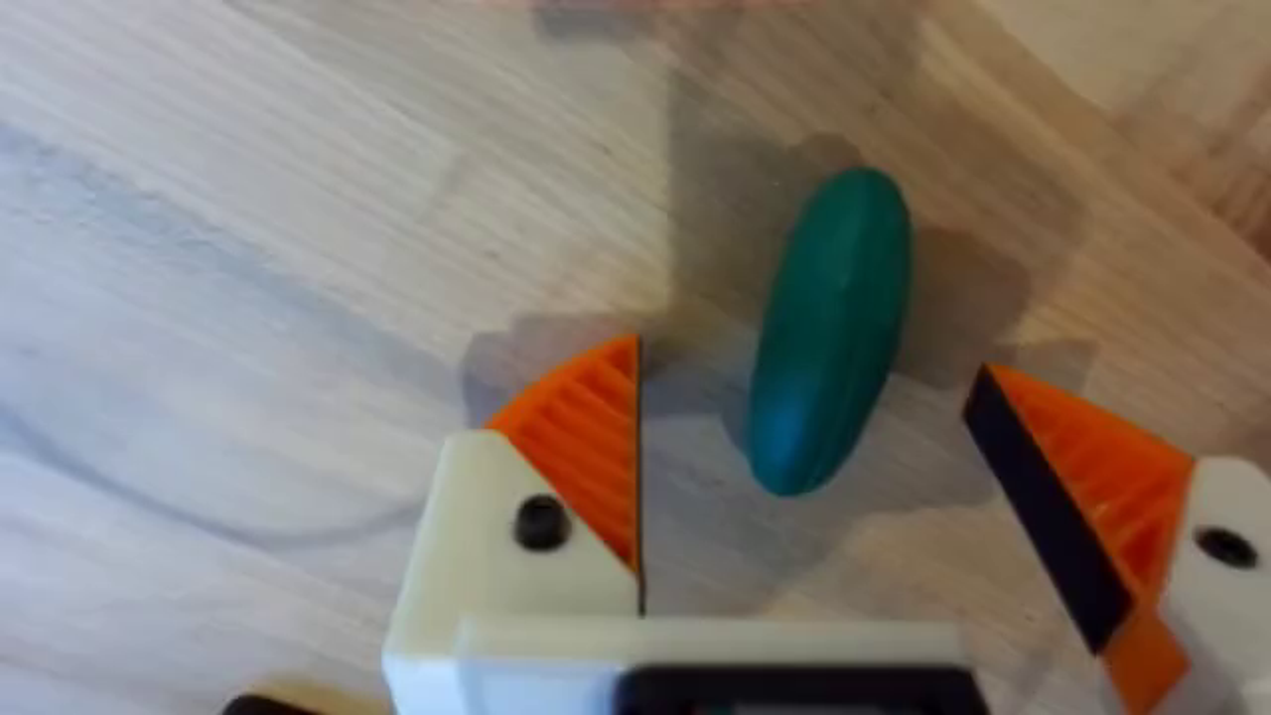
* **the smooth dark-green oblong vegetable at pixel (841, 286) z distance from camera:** 16 centimeters
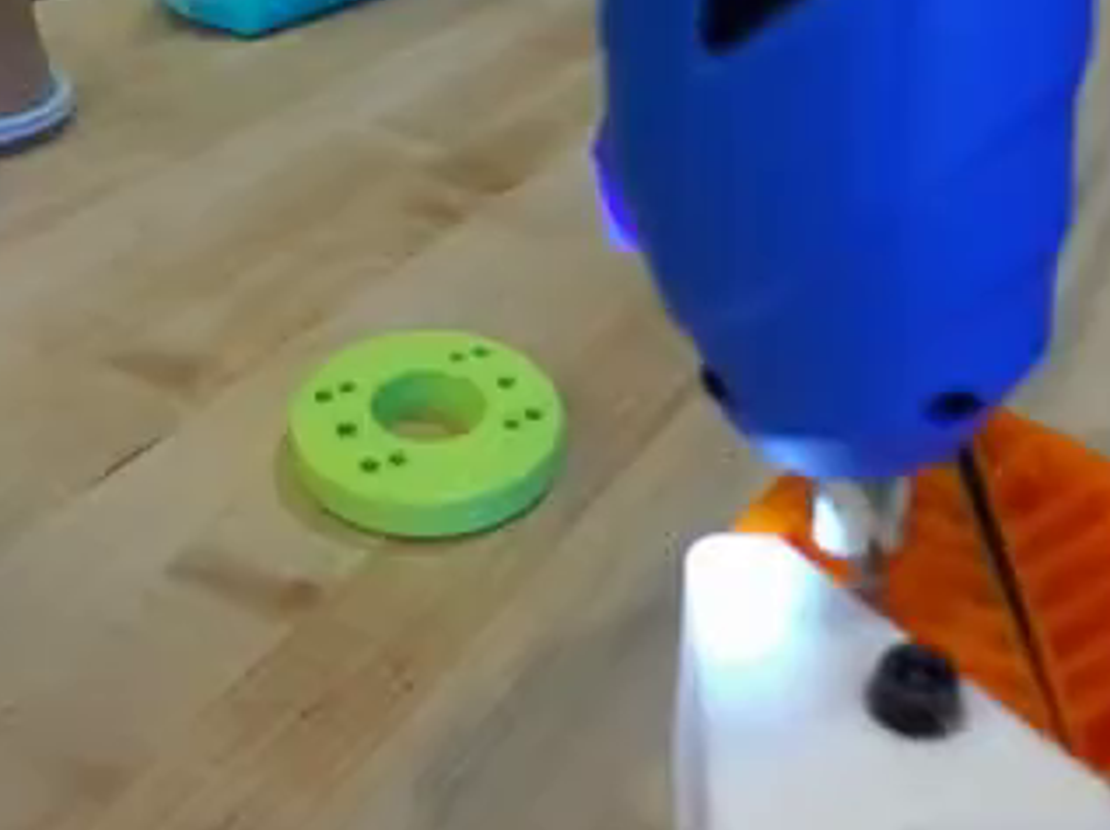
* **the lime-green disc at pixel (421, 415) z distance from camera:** 43 centimeters
